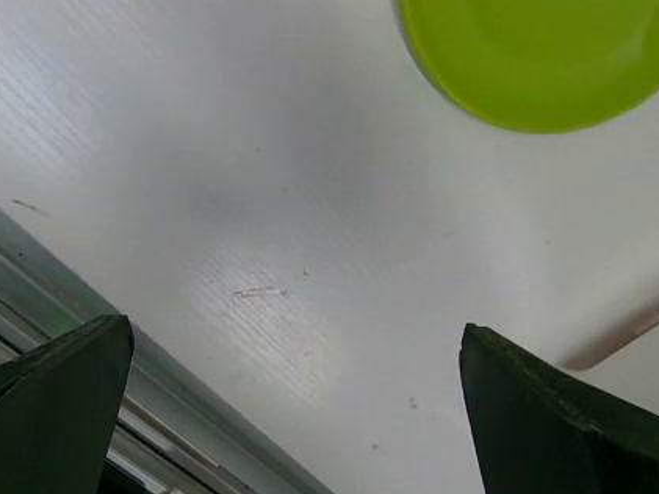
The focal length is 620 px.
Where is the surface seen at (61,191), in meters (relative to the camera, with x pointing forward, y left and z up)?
(0.285, 0.125, 0.026)

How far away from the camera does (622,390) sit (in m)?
0.34

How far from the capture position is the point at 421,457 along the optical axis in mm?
400

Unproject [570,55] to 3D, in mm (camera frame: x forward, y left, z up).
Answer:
(281, -109, 87)

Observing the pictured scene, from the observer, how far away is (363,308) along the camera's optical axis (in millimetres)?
338

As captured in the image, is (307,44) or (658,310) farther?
(658,310)

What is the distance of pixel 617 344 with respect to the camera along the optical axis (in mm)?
374

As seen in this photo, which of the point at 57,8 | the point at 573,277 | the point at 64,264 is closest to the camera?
the point at 57,8

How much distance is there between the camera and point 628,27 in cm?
27.8

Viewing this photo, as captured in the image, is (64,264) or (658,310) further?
(658,310)

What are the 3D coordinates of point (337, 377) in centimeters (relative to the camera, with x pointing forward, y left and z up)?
(35.9, -0.4, -7.7)

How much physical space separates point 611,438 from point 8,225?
0.29 m

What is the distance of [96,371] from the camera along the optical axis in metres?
0.13

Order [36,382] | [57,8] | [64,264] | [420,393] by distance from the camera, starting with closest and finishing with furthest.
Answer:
[36,382], [57,8], [64,264], [420,393]

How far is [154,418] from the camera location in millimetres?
368

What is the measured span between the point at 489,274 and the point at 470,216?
0.04 m

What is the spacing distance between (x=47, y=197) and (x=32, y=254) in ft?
0.12

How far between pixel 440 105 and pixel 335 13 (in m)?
0.07

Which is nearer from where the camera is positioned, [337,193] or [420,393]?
[337,193]

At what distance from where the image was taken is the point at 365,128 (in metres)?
0.29

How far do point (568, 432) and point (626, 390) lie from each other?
0.963 feet

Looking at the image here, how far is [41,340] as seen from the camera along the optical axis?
0.34m

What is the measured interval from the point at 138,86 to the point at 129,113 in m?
0.01
